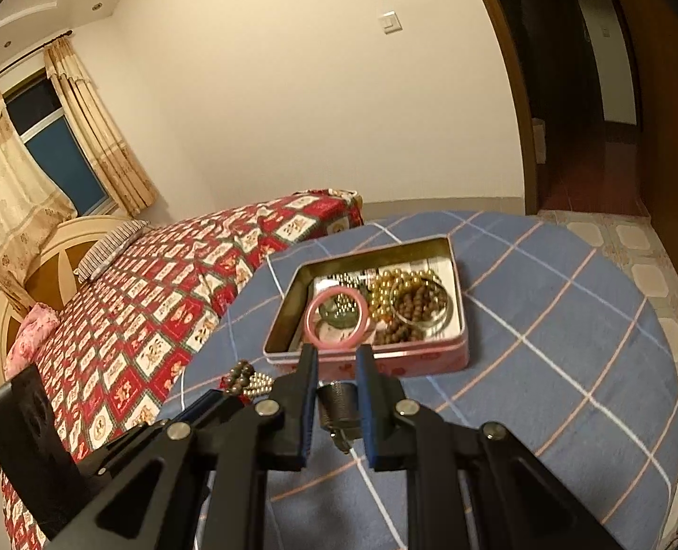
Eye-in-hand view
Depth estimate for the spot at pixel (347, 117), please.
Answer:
1326 millimetres
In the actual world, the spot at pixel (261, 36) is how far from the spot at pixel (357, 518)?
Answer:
1818 millimetres
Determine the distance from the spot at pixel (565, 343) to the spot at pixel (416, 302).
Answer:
159 millimetres
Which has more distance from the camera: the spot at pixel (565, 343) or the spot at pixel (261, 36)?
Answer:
the spot at pixel (261, 36)
